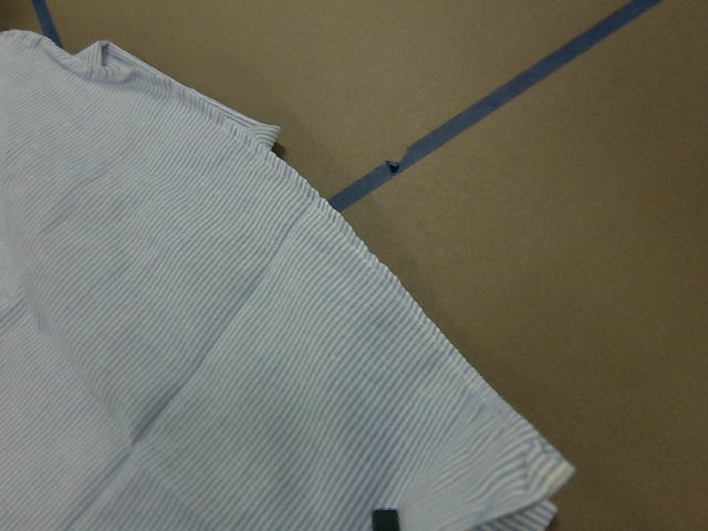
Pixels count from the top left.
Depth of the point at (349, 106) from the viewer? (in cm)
approx. 27.1 centimetres
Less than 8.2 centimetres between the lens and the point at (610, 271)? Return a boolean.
false
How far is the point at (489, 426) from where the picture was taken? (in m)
approx. 0.172 metres
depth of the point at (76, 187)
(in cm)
approx. 24.9 centimetres
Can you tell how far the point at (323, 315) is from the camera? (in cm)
approx. 20.1 centimetres
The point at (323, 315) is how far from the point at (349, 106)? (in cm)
approx. 12.5 centimetres
